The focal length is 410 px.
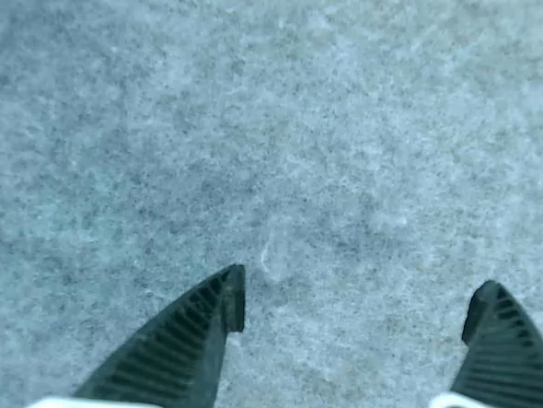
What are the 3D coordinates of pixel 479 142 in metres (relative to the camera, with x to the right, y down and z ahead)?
(0.071, -0.021, 0.141)

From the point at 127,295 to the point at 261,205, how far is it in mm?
52

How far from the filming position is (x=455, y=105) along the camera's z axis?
0.14 m

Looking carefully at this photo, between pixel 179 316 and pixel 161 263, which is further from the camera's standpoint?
pixel 161 263

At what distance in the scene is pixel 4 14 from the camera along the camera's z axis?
0.452ft

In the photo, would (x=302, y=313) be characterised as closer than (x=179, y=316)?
No

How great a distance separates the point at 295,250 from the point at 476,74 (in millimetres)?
88

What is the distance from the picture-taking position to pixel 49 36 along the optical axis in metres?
0.14

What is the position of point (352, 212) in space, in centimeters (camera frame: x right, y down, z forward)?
(2.7, 0.3, 13.7)

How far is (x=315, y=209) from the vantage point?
137mm

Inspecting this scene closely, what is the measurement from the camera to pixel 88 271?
0.442 feet

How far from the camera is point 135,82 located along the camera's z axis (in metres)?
0.14

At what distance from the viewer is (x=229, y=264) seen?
136 mm

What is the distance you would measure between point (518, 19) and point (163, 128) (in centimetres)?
13.0

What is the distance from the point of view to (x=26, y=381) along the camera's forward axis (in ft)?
0.43

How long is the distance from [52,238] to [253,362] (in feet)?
0.25

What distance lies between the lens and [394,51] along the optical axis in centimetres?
14.2

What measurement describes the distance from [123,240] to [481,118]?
0.416 ft

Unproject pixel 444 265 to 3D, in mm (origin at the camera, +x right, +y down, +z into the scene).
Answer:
(58, 21, 139)
